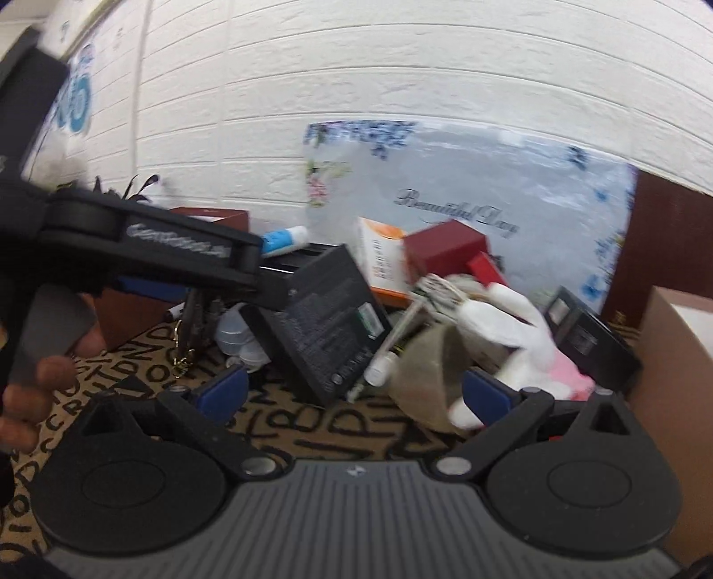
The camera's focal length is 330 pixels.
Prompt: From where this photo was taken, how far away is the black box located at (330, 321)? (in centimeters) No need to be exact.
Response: 26 centimeters from the camera.

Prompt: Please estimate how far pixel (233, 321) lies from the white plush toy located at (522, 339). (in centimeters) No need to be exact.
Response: Best guess: 25 centimeters.

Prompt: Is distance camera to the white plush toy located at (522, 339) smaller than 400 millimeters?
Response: yes

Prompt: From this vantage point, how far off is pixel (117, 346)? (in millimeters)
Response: Its depth is about 304 millimeters.

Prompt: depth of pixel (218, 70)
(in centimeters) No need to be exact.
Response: Somewhere near 50 centimeters.

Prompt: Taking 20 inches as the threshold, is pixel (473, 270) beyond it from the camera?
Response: no

